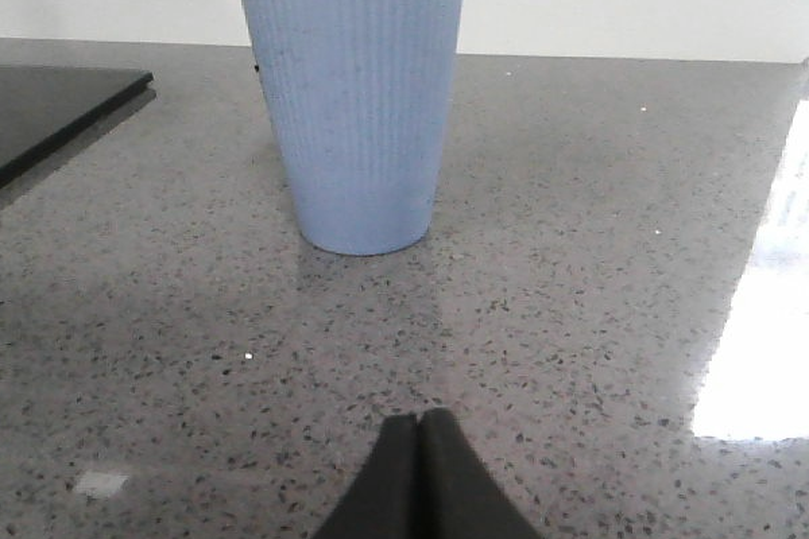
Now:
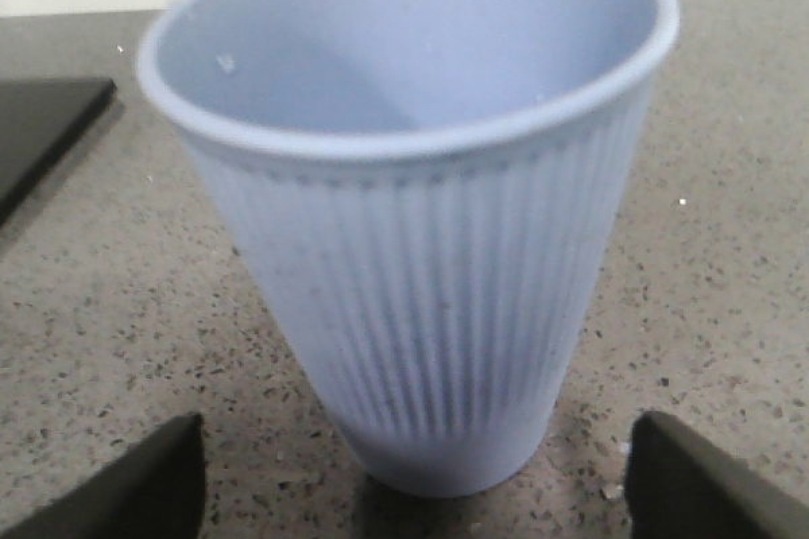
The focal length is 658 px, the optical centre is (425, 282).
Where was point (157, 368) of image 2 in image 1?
[181, 204]
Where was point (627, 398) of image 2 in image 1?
[476, 226]
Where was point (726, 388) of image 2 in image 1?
[534, 224]
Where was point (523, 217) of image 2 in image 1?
[390, 15]
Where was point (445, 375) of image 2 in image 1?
[357, 122]
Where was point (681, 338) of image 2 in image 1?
[515, 205]
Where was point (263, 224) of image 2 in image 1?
[278, 17]
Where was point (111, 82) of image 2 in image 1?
[150, 75]
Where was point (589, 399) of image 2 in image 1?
[453, 225]
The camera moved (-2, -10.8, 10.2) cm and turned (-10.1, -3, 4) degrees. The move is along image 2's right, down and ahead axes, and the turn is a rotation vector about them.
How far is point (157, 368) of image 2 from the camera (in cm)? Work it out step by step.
Match in image 1: (181, 204)
Lens distortion: small
Corrected for the turn = (181, 204) rotated by (10.1, 3, -4) degrees = (203, 102)
Shift in y = 102 - 368 = -266 px
Pixels from centre = 102 - 282 = -180 px
Depth = (focal length × move down - pixels from centre × move ahead) / shift = (658 × (-10.8) - (-180) × 10.2) / (-266) = (-7106.4 - (-1836)) / (-266) = -5270.4 / (-266) = 19.8 cm
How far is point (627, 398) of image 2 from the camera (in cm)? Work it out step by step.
Match in image 1: (476, 226)
Lens distortion: small
Corrected for the turn = (476, 226) rotated by (10.1, 3, -4) degrees = (505, 101)
Shift in y = 101 - 398 = -297 px
Pixels from centre = 101 - 282 = -181 px
Depth = (focal length × move down - pixels from centre × move ahead) / shift = (658 × (-10.8) - (-181) × 10.2) / (-297) = (-7106.4 - (-1846.2)) / (-297) = -5260.2 / (-297) = 17.7 cm
